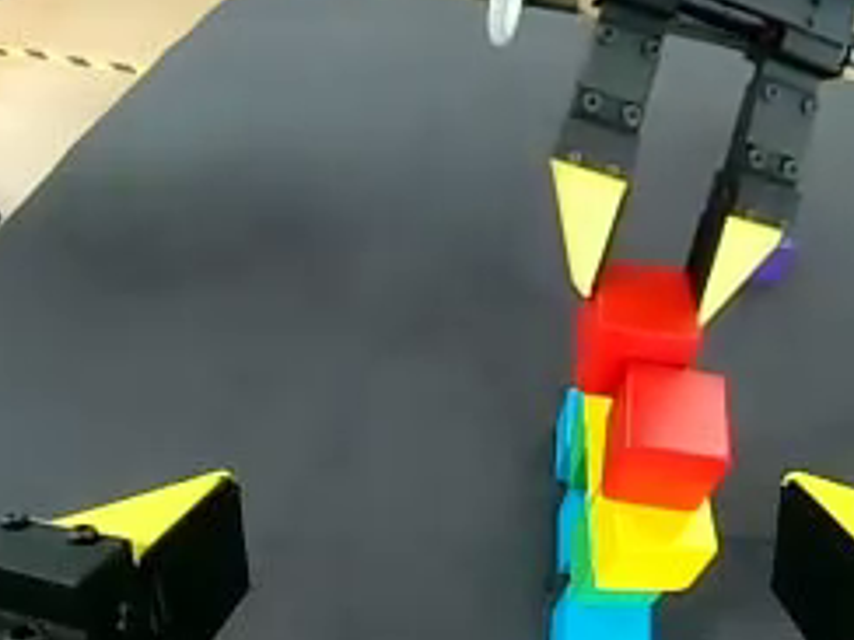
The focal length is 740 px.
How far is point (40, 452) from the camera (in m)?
0.258
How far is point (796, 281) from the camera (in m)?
0.437
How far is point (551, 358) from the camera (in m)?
0.359
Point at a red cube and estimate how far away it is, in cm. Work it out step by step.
Position in the image: (666, 424)
Endpoints: (660, 504), (681, 369)
Span in the image = √((681 - 660)² + (504 - 369)²) = 137 px
True span ≈ 3.9 cm
Depth = focal length · true span / span in the image = 740 · 3.9 / 137 = 21.1 cm
